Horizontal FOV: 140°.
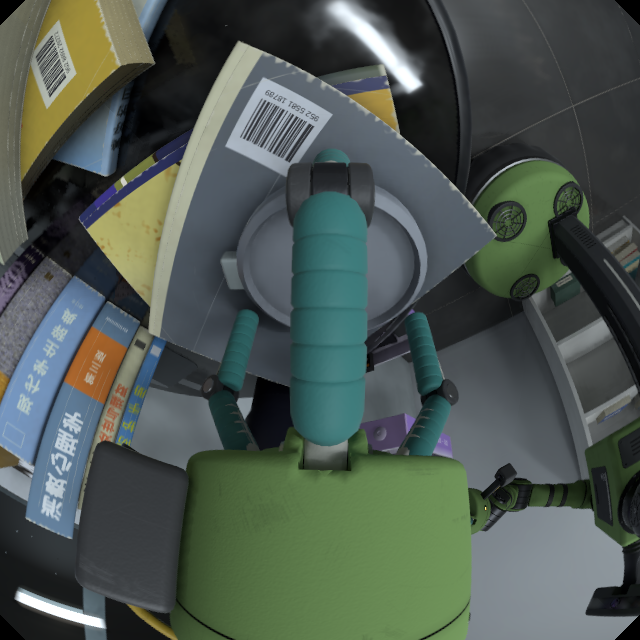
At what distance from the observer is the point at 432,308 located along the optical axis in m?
1.213

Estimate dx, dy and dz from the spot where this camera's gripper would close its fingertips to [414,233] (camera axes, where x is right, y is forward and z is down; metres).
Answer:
(0.036, -0.024, -0.017)

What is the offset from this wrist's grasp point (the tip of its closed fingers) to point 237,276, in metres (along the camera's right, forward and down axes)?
(-0.050, 0.003, -0.002)

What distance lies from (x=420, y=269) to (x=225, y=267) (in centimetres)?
9.9

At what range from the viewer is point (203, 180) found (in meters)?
0.104

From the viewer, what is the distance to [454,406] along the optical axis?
1240 millimetres

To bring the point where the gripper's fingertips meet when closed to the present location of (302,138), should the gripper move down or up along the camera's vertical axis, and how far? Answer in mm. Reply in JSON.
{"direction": "up", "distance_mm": 54}

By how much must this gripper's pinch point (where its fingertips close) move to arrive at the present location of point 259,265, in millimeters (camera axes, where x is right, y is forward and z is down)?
(-37, -1, -7)

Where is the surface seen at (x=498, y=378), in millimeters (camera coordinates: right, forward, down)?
(936, 1131, 307)

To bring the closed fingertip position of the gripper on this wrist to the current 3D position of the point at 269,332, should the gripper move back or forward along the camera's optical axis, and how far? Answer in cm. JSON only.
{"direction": "forward", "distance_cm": 6.1}

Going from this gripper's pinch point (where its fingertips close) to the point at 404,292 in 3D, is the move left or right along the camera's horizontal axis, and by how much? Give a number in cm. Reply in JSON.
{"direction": "right", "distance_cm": 4.1}

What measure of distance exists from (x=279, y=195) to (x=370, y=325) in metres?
0.094

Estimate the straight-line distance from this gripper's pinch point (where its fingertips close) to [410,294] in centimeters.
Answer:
4.4

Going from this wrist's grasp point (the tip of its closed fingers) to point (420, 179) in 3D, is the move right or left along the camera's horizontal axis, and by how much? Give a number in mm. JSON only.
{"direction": "right", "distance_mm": 39}

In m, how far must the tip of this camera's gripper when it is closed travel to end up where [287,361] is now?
0.113

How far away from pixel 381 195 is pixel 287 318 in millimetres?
92

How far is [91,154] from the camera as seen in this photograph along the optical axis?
0.098 metres

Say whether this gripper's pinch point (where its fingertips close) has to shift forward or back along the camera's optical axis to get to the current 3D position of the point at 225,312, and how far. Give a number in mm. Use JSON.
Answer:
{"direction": "forward", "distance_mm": 46}

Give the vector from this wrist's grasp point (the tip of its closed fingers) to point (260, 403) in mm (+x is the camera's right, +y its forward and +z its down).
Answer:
(-71, 139, 112)

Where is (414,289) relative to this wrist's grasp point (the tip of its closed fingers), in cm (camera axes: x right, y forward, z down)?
(4.4, 0.1, 0.5)
